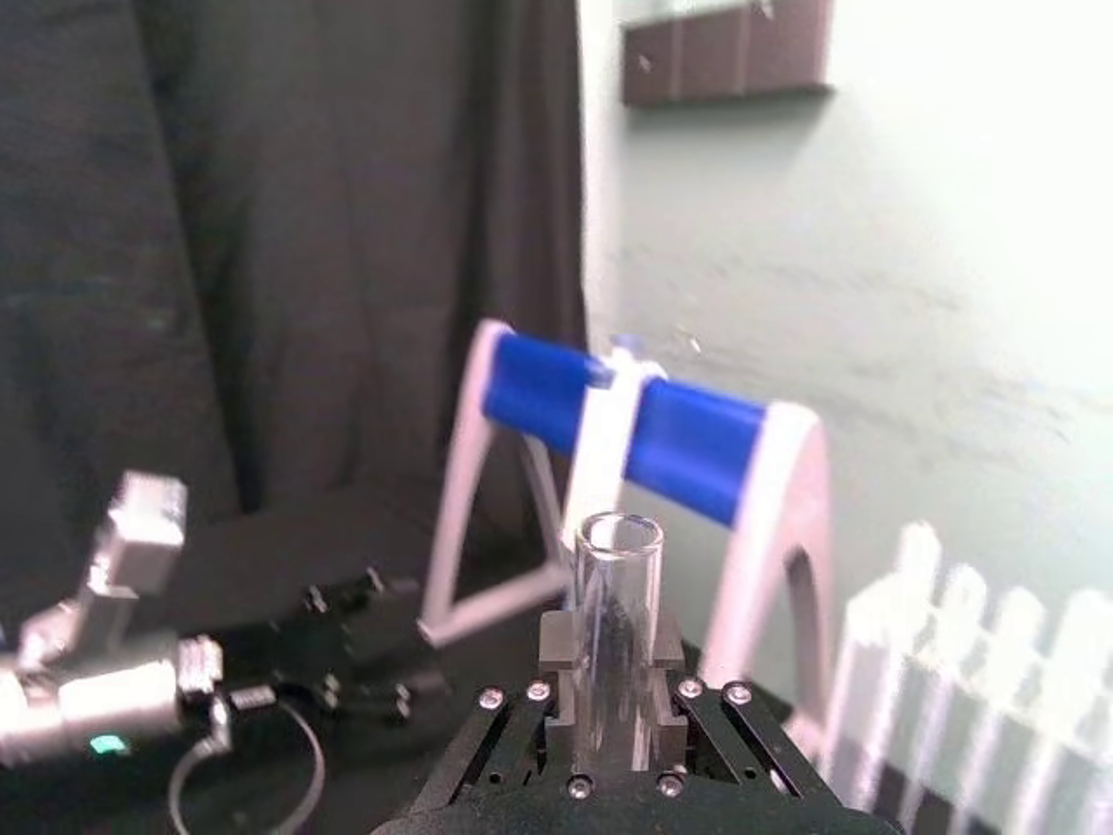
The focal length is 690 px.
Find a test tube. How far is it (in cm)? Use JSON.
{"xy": [616, 543], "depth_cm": 14.3}
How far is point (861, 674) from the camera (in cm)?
35.0
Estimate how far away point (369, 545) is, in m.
0.757
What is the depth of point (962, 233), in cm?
62.0
